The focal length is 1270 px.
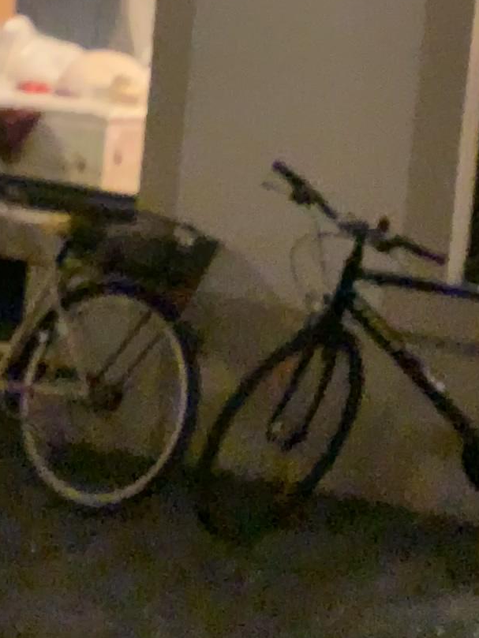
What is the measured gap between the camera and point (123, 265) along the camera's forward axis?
4.18 m

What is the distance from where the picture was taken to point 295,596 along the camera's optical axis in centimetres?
354

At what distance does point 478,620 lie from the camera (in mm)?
3397

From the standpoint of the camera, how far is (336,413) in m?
4.05

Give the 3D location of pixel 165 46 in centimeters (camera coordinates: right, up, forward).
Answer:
(-26, 93, 428)

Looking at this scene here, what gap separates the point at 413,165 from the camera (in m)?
3.95

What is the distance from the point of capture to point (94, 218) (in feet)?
14.7

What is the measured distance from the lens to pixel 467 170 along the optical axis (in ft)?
12.4

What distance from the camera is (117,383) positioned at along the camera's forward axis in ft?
14.8

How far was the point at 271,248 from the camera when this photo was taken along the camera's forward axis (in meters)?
4.19
